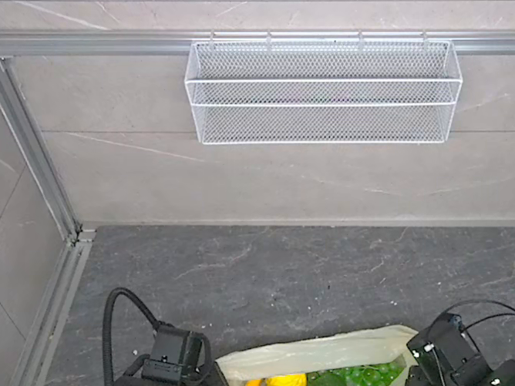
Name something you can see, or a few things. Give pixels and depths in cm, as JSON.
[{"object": "white wire mesh basket", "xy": [231, 98], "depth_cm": 90.3}]
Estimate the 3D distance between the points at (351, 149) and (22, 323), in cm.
72.0
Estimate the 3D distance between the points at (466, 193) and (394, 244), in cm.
18.5
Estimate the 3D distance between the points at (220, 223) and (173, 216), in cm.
10.7
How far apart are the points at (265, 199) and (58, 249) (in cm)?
48.0
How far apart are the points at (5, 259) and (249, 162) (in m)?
0.493
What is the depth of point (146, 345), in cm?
104.3
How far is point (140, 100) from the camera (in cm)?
102.8
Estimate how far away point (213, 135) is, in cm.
97.4
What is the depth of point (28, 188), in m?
1.110
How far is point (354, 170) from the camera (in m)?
1.160
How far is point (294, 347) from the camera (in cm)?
88.2
